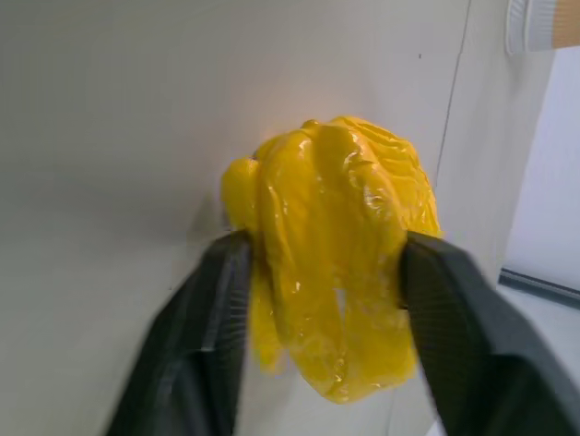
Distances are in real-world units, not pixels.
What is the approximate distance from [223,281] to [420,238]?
0.048 metres

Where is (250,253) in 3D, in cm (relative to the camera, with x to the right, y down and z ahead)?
(-1.0, 0.9, 9.1)

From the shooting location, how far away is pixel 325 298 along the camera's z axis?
0.091 metres

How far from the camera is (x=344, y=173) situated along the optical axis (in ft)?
0.293

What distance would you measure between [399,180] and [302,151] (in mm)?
29

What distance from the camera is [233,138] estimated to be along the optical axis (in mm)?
107

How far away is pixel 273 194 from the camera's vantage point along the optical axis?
88 millimetres

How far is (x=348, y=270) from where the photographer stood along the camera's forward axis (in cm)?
9.0

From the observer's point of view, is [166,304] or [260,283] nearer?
[166,304]

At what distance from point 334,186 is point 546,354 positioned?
0.174 feet

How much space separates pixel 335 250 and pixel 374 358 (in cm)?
3.1

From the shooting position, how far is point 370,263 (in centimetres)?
8.8

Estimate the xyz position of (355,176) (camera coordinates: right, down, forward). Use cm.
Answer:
(1.6, -1.0, 8.9)

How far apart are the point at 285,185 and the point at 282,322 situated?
3.5 centimetres

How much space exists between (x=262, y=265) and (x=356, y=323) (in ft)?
0.092

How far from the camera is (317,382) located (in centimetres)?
10.0

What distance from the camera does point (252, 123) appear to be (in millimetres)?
112

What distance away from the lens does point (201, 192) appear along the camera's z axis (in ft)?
0.336

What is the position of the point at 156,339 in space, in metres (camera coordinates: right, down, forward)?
(-0.024, 0.022, 0.064)

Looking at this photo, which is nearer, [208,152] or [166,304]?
[166,304]
